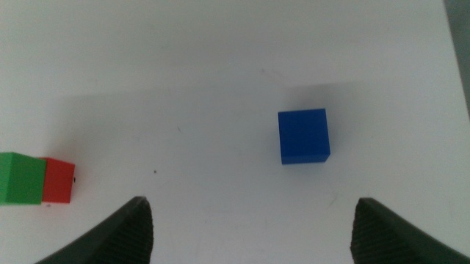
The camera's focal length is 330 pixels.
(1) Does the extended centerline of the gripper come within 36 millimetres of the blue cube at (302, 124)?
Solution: no
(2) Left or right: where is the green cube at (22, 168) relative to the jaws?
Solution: left
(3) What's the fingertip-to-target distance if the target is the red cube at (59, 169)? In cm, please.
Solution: ~34.0 centimetres
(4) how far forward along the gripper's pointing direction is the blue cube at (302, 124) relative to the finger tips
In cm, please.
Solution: ~22.3 centimetres
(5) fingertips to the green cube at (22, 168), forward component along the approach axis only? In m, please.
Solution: ~0.203 metres
